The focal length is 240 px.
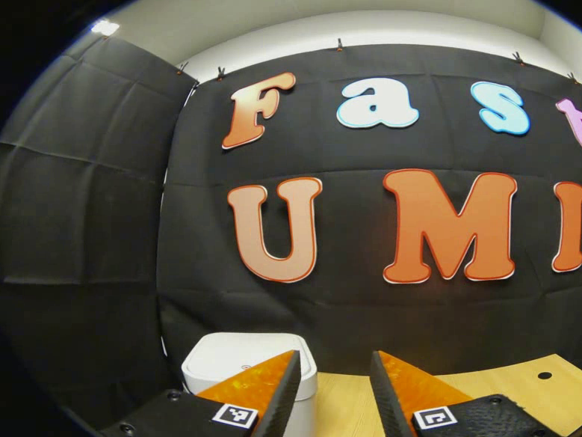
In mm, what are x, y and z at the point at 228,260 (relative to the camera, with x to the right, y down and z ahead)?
(-214, 154, 785)

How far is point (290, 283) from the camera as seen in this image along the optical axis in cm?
67.6

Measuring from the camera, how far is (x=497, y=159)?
46.5cm

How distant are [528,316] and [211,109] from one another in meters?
1.508

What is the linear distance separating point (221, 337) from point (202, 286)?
381mm

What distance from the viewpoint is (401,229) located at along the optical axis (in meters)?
0.555

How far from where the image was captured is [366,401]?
0.460m

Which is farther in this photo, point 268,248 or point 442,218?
point 268,248

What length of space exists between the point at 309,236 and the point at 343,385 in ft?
1.798

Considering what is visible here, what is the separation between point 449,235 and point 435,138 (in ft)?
1.028

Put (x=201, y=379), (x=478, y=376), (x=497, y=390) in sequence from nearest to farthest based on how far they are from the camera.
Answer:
1. (x=201, y=379)
2. (x=497, y=390)
3. (x=478, y=376)

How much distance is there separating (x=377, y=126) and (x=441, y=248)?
433mm

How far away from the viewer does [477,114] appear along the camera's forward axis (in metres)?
0.494

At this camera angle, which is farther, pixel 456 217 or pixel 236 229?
pixel 236 229

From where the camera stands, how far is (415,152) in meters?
0.567

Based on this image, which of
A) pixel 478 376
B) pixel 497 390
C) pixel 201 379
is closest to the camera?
pixel 201 379

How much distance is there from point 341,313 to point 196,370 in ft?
1.455

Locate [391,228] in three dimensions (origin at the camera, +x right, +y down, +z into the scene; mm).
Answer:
(256, 27, 575)

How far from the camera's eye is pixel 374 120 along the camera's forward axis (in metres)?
0.633

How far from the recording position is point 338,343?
2.004 ft

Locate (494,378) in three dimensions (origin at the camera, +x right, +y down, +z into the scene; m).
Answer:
(0.607, 0.564, 0.371)

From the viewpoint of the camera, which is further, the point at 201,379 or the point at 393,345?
the point at 393,345

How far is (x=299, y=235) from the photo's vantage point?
2.168 ft
